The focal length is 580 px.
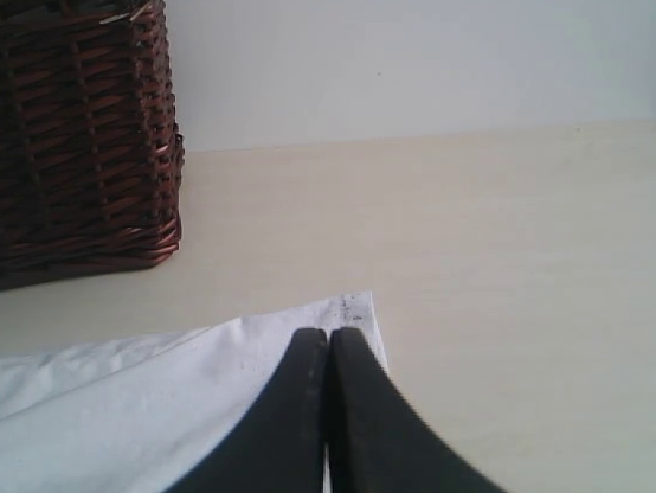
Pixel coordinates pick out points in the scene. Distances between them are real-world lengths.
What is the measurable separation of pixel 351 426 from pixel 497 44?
614 mm

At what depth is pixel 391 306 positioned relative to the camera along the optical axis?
16.84 inches

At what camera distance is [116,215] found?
1.521ft

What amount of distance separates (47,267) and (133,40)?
19.6cm

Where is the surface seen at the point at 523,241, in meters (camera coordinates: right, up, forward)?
(0.163, 0.005, 0.489)

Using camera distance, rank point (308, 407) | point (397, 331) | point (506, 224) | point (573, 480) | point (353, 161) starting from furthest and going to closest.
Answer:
point (353, 161), point (506, 224), point (397, 331), point (573, 480), point (308, 407)

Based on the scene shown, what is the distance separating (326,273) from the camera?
0.466m

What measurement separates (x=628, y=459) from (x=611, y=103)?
0.475 m

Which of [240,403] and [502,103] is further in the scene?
[502,103]

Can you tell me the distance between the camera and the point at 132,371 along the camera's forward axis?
390 mm

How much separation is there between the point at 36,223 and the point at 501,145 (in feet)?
1.538

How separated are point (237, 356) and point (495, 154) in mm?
374

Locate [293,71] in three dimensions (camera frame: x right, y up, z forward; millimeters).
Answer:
(-38, 190, 624)

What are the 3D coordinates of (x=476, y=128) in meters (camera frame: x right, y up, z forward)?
(0.174, 0.138, 0.678)

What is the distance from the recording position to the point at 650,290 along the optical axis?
429 millimetres

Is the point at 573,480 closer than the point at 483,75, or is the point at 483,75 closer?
the point at 573,480

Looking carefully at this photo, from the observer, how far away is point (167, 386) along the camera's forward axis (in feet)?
1.234

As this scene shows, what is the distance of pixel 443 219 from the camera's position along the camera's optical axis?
523 millimetres

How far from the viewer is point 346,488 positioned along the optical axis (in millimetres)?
84

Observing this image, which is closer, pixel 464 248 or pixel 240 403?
pixel 240 403

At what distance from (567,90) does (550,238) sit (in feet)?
0.824

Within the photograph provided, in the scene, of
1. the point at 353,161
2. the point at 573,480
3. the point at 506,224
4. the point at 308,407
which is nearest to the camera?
the point at 308,407

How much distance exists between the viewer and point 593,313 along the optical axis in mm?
413
